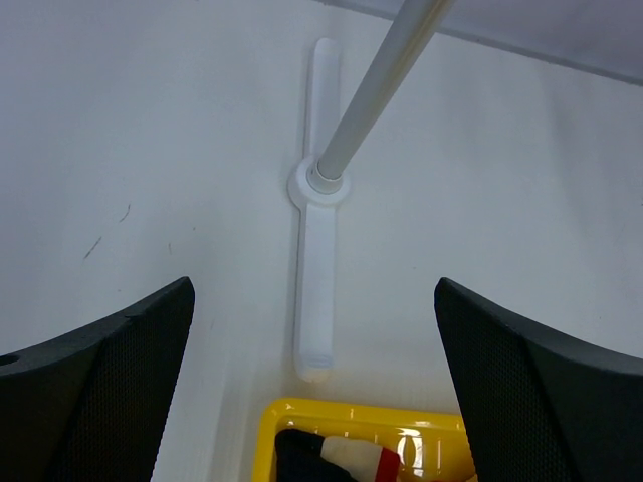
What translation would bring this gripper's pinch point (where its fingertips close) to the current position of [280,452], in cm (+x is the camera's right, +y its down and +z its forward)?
(-2.7, 13.5, 13.8)

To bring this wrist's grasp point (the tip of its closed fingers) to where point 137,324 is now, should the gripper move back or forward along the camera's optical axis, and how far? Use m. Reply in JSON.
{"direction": "back", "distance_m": 0.047}

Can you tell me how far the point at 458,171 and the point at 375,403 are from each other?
0.883ft

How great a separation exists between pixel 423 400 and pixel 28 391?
340 mm

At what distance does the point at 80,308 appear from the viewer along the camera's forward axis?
1.066 ft

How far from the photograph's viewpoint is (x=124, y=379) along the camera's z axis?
0.314ft

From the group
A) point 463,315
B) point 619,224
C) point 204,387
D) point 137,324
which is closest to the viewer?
point 137,324

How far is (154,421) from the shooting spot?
0.373ft

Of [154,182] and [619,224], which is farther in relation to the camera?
[619,224]

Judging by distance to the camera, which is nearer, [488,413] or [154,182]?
[488,413]

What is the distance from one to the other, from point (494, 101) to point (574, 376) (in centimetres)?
50.7

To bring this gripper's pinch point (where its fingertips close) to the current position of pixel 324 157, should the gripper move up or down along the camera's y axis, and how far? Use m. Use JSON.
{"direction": "up", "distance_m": 0.092}

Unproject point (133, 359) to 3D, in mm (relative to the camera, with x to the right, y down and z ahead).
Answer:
(-49, 30, 101)

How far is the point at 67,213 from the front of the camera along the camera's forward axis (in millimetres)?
349

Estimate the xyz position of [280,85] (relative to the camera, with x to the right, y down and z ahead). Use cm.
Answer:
(-4.7, -17.7, 44.3)

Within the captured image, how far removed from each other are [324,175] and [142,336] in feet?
0.882

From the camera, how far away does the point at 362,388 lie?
346mm

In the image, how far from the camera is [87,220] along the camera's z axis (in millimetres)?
351

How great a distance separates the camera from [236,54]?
0.447m

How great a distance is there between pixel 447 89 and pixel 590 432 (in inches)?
19.41

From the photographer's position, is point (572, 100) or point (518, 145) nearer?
point (518, 145)

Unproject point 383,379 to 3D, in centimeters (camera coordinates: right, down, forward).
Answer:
(5.4, 12.2, 35.2)

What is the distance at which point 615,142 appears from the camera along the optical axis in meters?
0.518

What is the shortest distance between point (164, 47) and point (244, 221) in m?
0.226

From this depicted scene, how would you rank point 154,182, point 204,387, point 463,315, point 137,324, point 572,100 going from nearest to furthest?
point 137,324 < point 463,315 < point 204,387 < point 154,182 < point 572,100

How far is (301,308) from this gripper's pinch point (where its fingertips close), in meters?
0.193

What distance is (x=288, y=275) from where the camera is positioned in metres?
0.367
